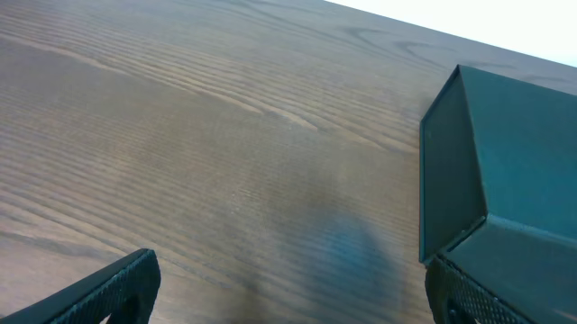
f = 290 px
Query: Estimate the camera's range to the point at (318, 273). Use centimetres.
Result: 21.5cm
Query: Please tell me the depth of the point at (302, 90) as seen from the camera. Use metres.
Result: 0.353m
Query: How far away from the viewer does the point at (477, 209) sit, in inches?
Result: 7.1in
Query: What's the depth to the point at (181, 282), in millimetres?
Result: 197mm
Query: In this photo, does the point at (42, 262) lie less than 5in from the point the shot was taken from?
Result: no
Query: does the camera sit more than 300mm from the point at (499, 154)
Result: no
